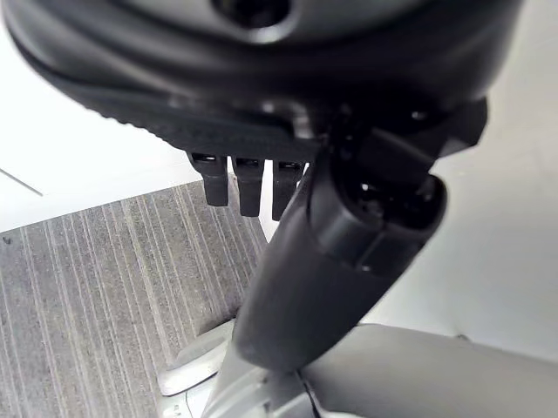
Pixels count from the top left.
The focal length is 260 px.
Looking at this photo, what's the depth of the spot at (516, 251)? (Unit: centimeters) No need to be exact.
Approximately 10cm
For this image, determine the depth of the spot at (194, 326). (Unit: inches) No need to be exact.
Approximately 23in
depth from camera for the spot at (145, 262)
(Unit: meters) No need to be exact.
Approximately 0.60m
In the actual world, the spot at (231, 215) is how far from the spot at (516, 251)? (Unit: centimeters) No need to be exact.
Approximately 61cm
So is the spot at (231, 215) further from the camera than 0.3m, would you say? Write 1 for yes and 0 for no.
1
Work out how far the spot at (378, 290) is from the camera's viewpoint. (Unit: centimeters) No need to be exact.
Approximately 6cm
